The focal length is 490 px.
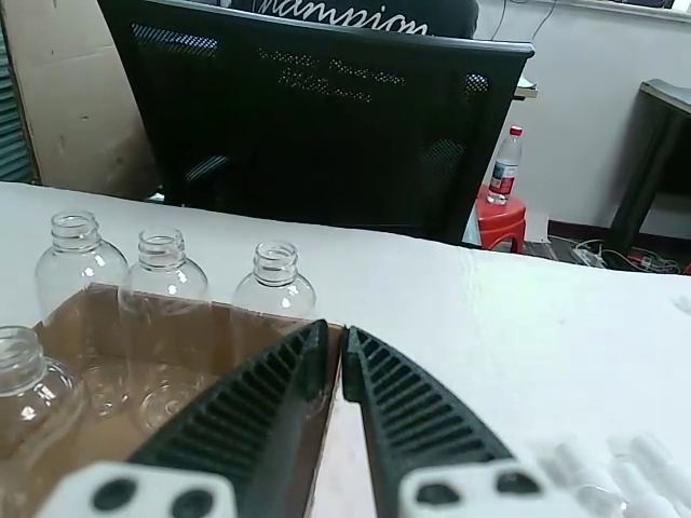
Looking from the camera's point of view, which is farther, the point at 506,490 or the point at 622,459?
the point at 622,459

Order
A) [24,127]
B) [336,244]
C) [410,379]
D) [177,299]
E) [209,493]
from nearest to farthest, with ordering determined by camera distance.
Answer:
[209,493] → [410,379] → [177,299] → [336,244] → [24,127]

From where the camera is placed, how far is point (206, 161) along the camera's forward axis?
66.6 centimetres

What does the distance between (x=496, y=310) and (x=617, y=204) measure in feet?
6.833

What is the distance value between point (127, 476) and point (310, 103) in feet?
1.721

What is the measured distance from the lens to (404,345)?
34.3cm

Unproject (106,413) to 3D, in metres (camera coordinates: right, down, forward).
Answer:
(-0.132, 0.082, 0.261)

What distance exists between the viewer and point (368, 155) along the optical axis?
0.607 metres

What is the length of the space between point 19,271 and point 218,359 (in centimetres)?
19.8

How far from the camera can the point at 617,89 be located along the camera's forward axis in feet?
6.328

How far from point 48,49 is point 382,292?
3.425 ft

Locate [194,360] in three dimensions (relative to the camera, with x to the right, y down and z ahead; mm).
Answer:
(-79, 50, 243)

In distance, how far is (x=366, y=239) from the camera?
0.470m

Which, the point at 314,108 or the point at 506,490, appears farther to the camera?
the point at 314,108

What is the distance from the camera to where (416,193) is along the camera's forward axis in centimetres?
65.1

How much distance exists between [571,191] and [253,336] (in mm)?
2219

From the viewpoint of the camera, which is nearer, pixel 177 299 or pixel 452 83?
pixel 177 299

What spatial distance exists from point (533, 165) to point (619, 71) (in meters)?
0.464

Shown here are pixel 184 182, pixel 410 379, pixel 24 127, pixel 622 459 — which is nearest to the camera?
pixel 410 379

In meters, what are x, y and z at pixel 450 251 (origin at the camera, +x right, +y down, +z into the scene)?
(0.092, -0.007, 0.467)

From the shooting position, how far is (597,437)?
291 mm

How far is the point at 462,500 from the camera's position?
74 millimetres

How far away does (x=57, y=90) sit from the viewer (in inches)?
42.70
